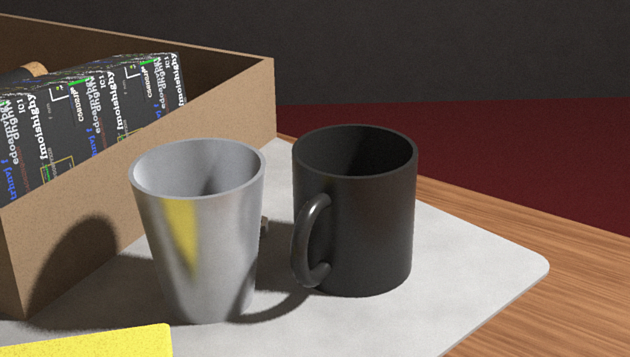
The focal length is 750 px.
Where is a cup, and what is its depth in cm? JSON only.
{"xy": [202, 228], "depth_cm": 41.1}
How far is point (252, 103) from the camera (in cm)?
64.0
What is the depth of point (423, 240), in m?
0.532
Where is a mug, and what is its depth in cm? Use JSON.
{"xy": [353, 209], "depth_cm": 44.4}
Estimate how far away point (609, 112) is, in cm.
290.0
